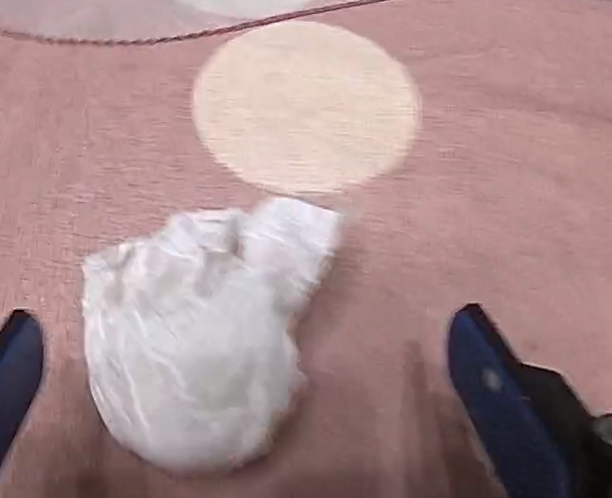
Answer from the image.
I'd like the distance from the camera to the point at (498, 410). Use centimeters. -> Around 9.7 centimeters.
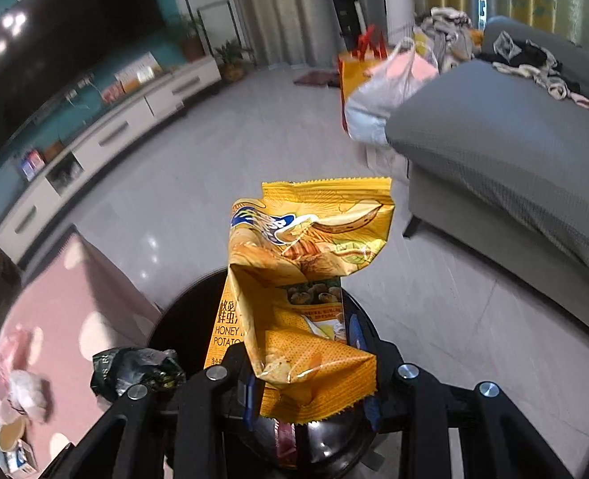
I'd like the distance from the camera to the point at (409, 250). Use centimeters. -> Around 72.8 centimeters.
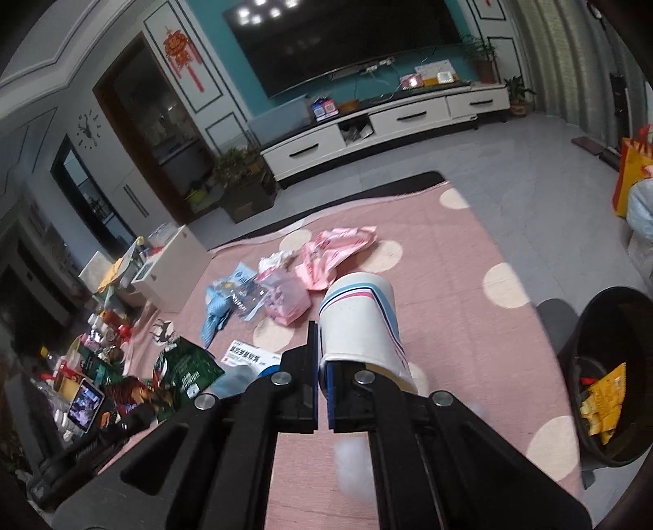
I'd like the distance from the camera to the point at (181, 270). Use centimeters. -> Around 52.7 centimeters.
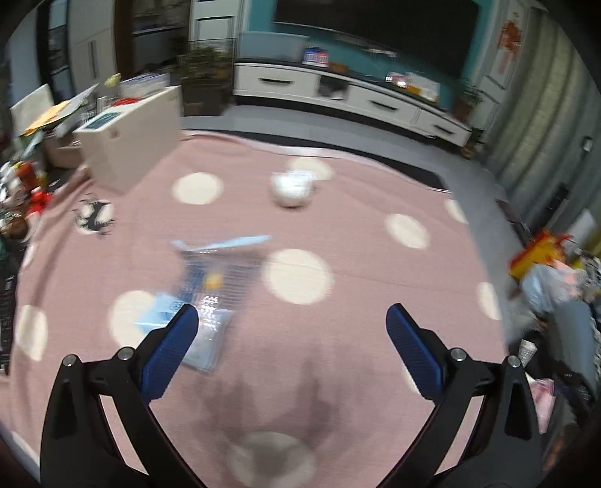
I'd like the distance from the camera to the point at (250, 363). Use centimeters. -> Around 18.3 centimeters.
